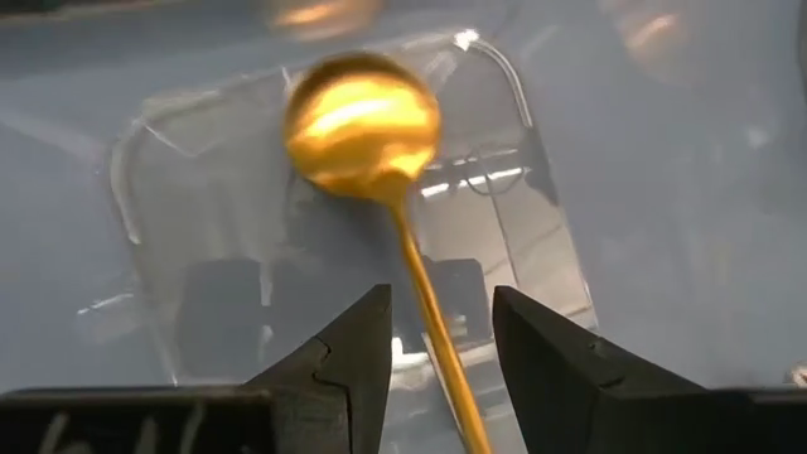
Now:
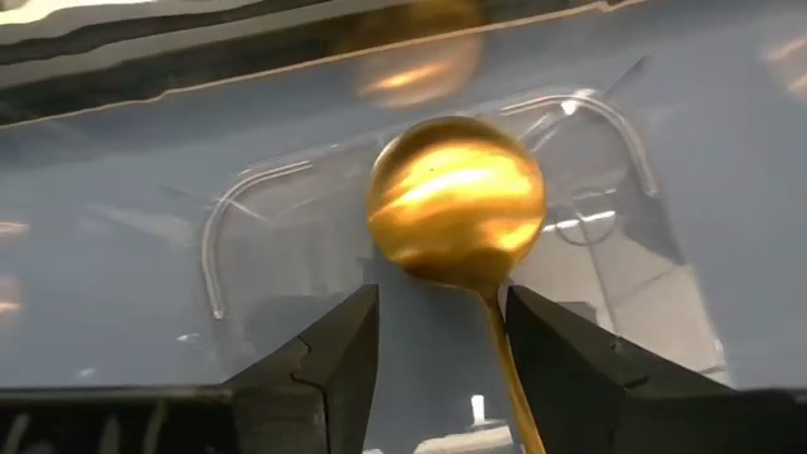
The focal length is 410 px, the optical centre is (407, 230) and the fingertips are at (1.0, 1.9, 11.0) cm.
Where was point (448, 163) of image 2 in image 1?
[356, 93]
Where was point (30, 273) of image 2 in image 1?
out of view
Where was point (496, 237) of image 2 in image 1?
[399, 161]
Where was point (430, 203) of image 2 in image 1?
[342, 130]
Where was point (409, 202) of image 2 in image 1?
[322, 128]
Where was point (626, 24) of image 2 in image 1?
out of view
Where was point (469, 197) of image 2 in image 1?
[376, 125]
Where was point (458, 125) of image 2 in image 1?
[365, 59]
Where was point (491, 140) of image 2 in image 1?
[394, 74]
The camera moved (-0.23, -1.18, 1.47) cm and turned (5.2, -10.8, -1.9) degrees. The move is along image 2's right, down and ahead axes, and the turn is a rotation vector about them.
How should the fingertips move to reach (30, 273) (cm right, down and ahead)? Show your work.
In image 1: out of view, so can't triangulate
Depth by eye ≈ 11.3 cm
Right of the camera = (x - centre x) × depth / focal length = (30 - 407) × 11.3 / 410 = -10.4 cm
Down from the camera = (y - centre y) × depth / focal length = (273 - 230) × 11.3 / 410 = 1.2 cm
Offset = (right, down, depth) - fingertips = (-10.4, 1.2, 11.3) - (1.0, 1.9, 11.0) = (-11.4, -0.7, 0.3) cm
Would the fingertips close on that exact spot? no
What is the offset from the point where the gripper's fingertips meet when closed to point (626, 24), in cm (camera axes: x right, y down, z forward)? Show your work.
In image 1: out of view, so can't triangulate
Depth by eye ≈ 12.0 cm
Right of the camera = (x - centre x) × depth / focal length = (626 - 407) × 12.0 / 410 = 6.4 cm
Down from the camera = (y - centre y) × depth / focal length = (24 - 230) × 12.0 / 410 = -6.0 cm
Offset = (right, down, depth) - fingertips = (6.4, -6.0, 12.0) - (1.0, 1.9, 11.0) = (5.4, -7.9, 1.0) cm
Would the fingertips close on that exact spot? no
